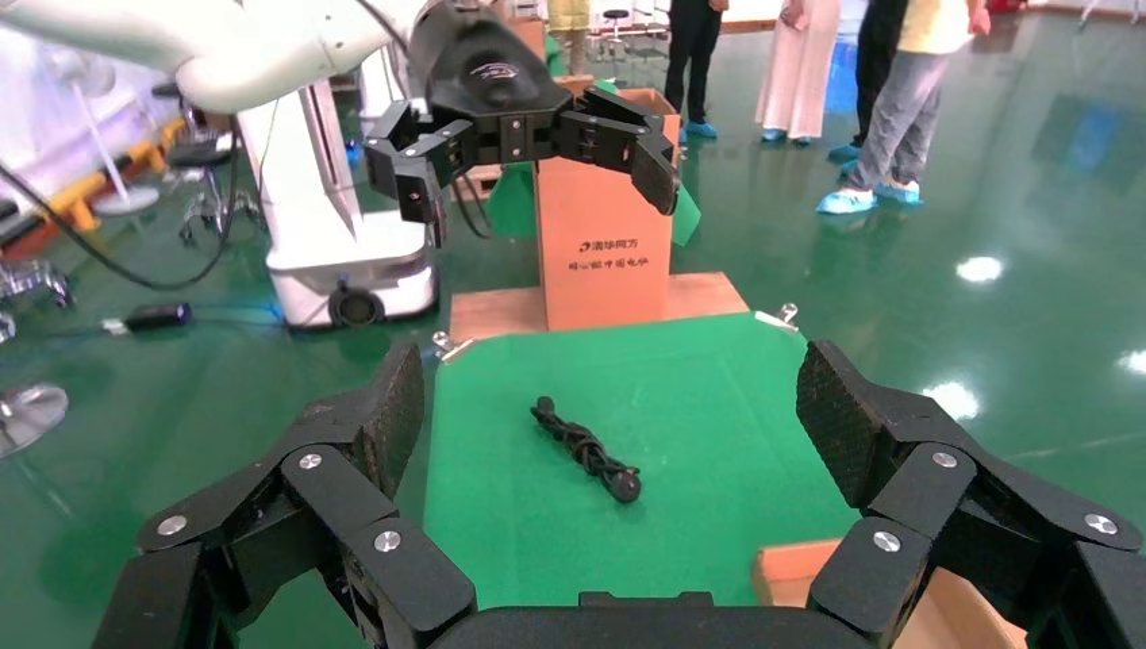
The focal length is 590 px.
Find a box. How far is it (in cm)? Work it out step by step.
Position in the image: (603, 230)
Edge pixels: (540, 244), (671, 239)
Size in the image = √((671 − 540)² + (244 − 239)²) = 131 px
Actual size ≈ 40.3 cm
Distance = focal length × actual size ÷ size in the image = 590 × 40.3 ÷ 131 = 181.5 cm
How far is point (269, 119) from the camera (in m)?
1.863
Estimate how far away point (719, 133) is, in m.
4.280
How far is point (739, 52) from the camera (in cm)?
596.9
